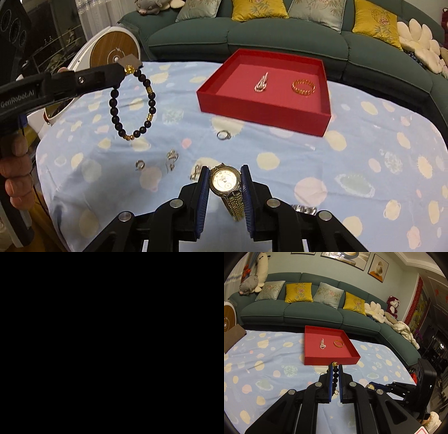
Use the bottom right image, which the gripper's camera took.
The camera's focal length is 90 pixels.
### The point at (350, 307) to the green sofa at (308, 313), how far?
Approximately 73.2 centimetres

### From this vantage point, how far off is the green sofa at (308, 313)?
Approximately 86.5 centimetres

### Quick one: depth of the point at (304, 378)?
Approximately 26.3 centimetres

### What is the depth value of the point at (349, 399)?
Approximately 6.3 centimetres

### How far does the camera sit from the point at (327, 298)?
Approximately 115.7 centimetres

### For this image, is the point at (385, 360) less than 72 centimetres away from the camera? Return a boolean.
True

